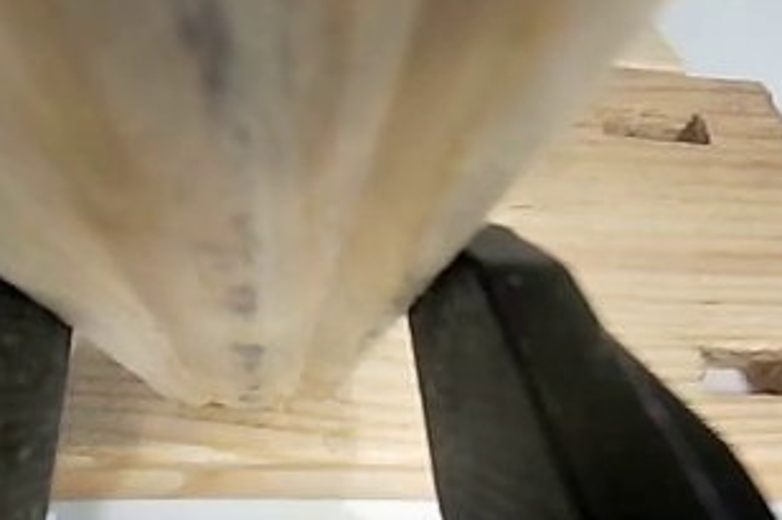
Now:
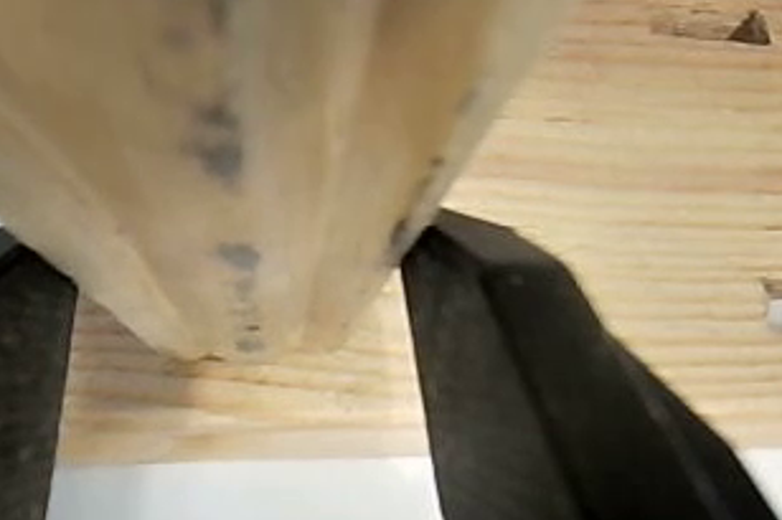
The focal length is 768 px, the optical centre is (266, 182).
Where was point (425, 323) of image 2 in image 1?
on the gripper
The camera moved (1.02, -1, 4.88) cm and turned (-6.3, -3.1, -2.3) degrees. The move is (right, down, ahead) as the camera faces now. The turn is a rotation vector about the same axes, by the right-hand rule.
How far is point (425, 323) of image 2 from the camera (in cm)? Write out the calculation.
In image 1: it moves with the camera, so can't triangulate
Estimated depth: about 8.9 cm
